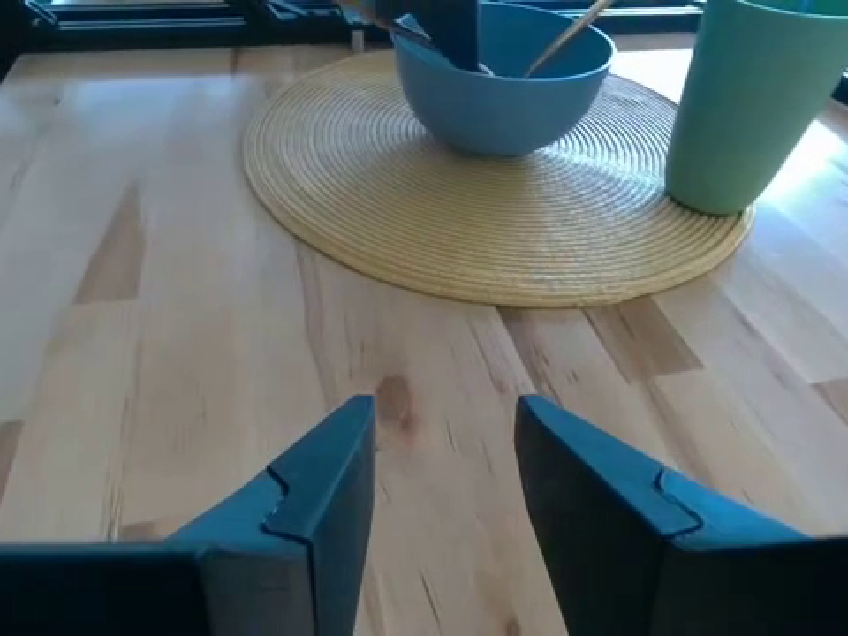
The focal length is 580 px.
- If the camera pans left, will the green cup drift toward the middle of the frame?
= no
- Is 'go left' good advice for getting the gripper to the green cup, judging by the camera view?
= no
